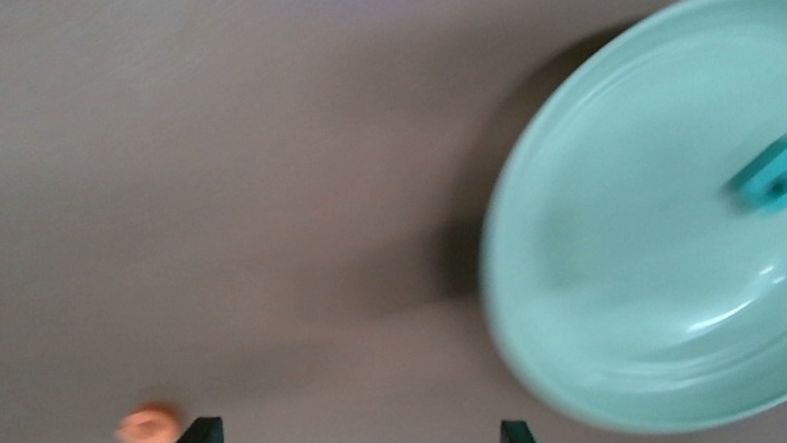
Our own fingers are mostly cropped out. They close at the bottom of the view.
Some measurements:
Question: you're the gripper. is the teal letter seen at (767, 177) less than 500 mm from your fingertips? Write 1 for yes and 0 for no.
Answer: 1

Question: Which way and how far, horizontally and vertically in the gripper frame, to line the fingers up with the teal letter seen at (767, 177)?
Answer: right: 169 mm; up: 81 mm

